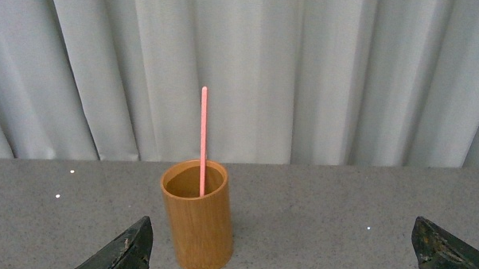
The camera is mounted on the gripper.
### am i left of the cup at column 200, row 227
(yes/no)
no

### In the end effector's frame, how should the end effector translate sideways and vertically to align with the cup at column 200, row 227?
left by 66 mm; down by 192 mm

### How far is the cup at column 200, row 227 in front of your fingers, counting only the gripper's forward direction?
approx. 203 mm

